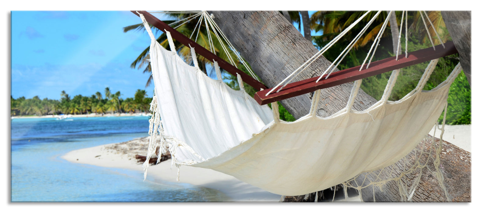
Say the depth of the white rope at pixel (x=316, y=55).
(1) 4.68 meters
(2) 1.60 meters
(3) 2.74 meters
2

